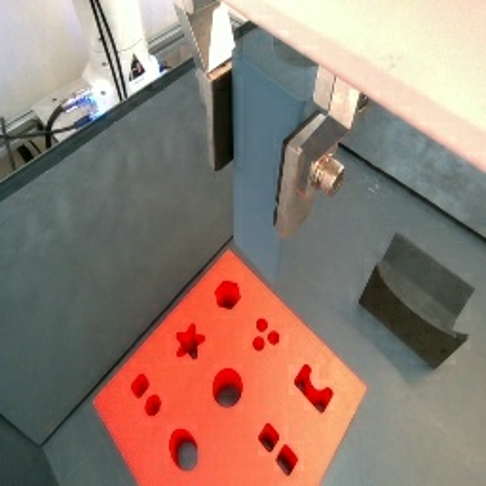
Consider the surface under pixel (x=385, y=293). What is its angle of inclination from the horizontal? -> 90°
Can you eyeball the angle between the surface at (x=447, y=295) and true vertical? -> 40°
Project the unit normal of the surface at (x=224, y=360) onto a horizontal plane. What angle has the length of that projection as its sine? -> 1°
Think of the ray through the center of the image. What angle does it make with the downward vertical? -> 38°
